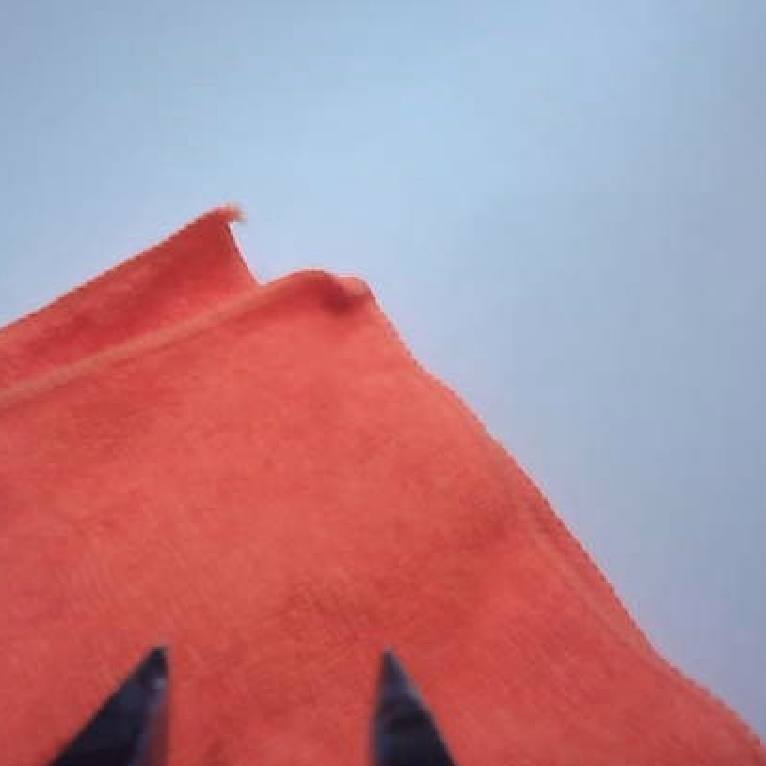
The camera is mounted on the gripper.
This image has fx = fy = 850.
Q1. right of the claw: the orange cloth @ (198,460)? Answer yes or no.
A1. no

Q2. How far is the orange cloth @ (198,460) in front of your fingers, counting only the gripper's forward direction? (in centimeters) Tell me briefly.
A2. Approximately 9.5 centimeters.

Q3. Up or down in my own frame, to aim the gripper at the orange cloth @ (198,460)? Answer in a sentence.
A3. Shift down.

